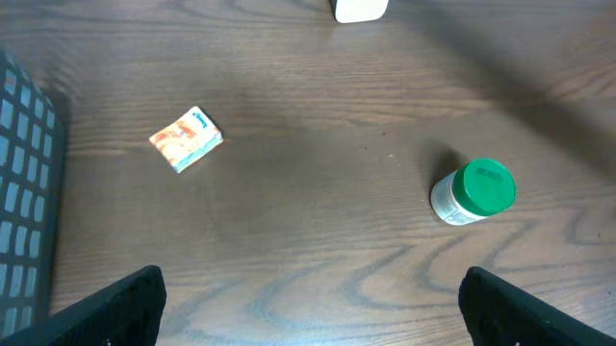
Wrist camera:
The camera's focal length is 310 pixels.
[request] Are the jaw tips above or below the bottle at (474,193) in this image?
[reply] In the image, the jaw tips are below the bottle at (474,193).
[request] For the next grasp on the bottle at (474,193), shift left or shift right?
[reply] Horizontally, the bottle at (474,193) is offset from the gripper to the right.
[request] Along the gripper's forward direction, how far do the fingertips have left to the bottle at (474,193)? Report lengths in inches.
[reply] Depth-wise, along the approach, the bottle at (474,193) lies in front of the fingers by 9 in.
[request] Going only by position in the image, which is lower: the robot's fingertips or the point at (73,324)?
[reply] The point at (73,324) is lower in the image.
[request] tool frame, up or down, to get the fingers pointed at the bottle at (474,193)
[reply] To aim directly at the bottle at (474,193), the end effector must shift, in its own frame, down.
